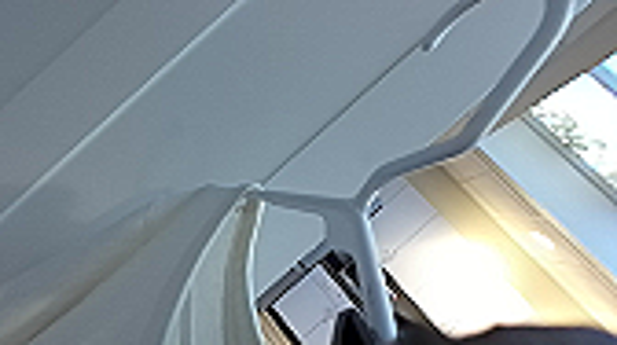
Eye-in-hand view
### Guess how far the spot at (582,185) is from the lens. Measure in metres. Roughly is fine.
2.2 metres

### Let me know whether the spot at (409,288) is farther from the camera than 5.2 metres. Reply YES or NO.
NO

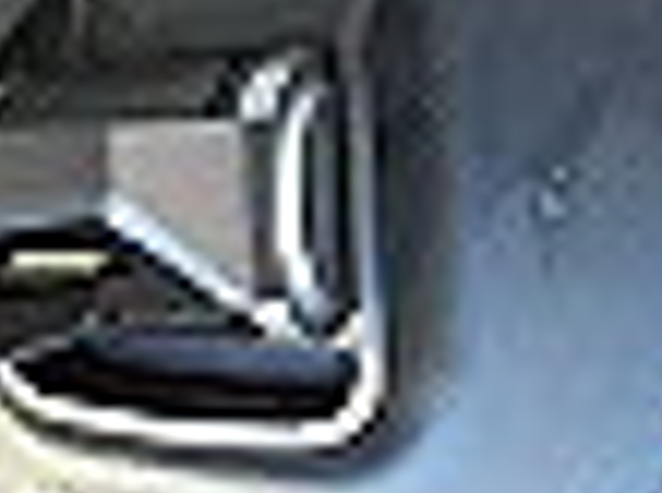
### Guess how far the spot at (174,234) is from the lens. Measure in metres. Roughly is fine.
0.4 metres

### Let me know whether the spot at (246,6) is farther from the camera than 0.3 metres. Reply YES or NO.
YES

